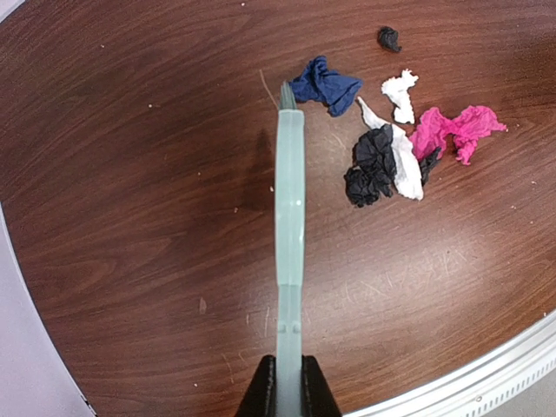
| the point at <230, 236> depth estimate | 27.9 cm |
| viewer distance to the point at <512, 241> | 28.0 cm |
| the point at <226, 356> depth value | 29.5 cm |
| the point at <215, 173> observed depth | 27.2 cm |
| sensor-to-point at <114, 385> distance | 30.4 cm |
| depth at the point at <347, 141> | 26.8 cm |
